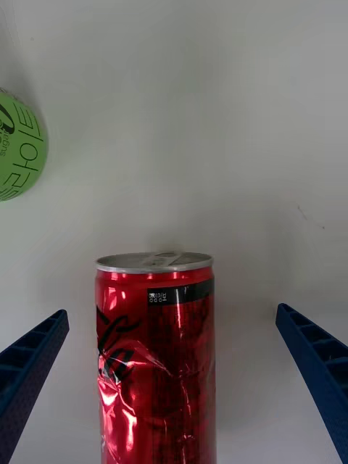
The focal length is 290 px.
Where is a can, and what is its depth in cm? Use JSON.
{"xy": [156, 355], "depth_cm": 10.4}
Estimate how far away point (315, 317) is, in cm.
14.1
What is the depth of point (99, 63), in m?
0.158
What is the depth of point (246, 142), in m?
0.144
